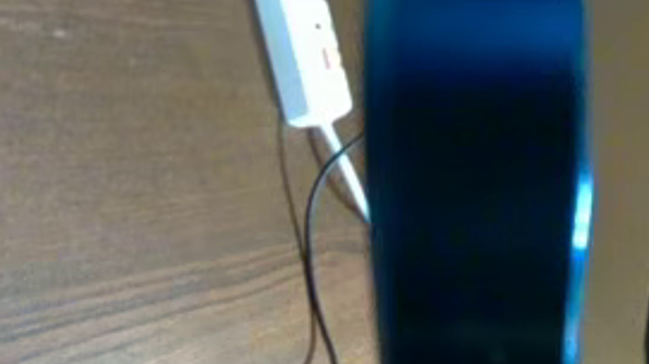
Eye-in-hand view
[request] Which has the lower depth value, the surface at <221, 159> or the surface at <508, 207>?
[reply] the surface at <508, 207>
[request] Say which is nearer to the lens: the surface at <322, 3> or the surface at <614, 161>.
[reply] the surface at <322, 3>
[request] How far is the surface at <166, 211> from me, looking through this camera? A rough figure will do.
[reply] 0.48 meters
